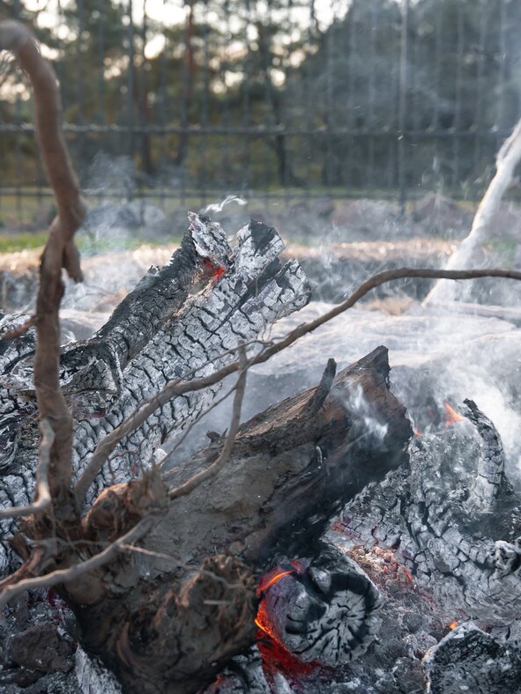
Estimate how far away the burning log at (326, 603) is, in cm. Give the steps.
Opposite edges: (277, 566), (364, 653)
Physical span ≈ 25.6 cm
Span in the image = √((364 - 277)² + (653 - 566)²) = 123 px
Focal length ≈ 930 px
Distance from the camera = focal length · physical span / span in the image = 930 · 25.6 / 123 = 193.6 cm
